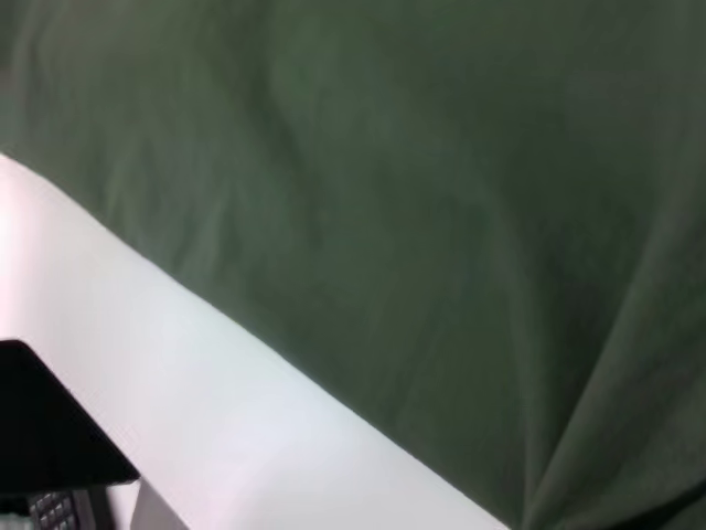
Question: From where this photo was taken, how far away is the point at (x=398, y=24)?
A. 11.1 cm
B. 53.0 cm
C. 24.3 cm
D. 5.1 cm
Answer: C

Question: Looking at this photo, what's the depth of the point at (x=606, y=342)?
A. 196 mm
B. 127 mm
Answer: A

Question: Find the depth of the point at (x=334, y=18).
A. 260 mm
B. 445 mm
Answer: A

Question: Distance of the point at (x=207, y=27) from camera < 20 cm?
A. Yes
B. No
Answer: B

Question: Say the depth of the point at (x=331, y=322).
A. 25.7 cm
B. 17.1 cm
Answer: A

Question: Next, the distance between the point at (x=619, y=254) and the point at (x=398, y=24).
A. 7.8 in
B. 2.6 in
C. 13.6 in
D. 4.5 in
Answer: D

